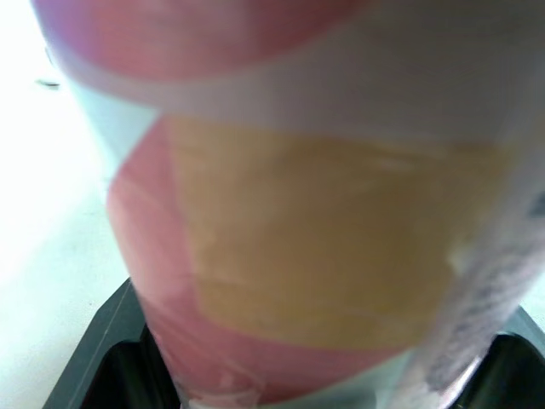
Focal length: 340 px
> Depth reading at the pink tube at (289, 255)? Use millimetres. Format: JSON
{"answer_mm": 53}
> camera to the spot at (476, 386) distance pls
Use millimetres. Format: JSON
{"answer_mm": 67}
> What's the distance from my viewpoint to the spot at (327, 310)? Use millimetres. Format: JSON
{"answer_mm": 55}
